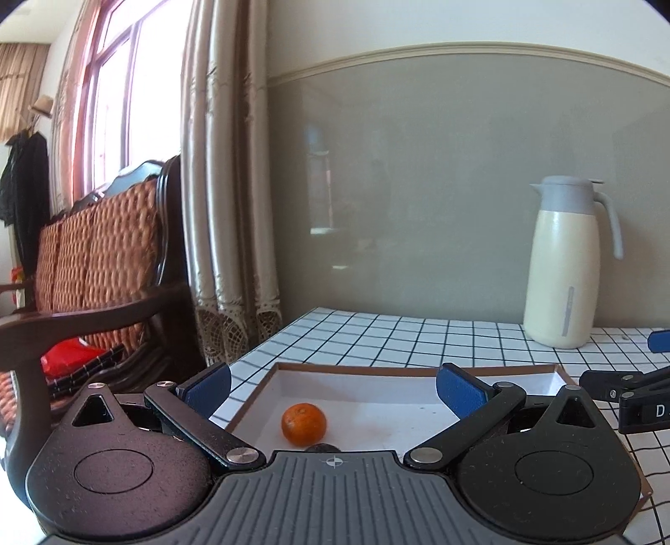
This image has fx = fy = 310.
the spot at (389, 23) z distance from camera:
500 mm
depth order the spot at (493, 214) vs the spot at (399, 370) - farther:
the spot at (493, 214)
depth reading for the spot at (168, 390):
90 mm
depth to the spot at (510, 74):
430 mm
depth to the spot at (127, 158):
1088 mm
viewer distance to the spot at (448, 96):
497 mm
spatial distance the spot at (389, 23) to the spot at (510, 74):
289 mm
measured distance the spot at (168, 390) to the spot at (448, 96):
640 mm
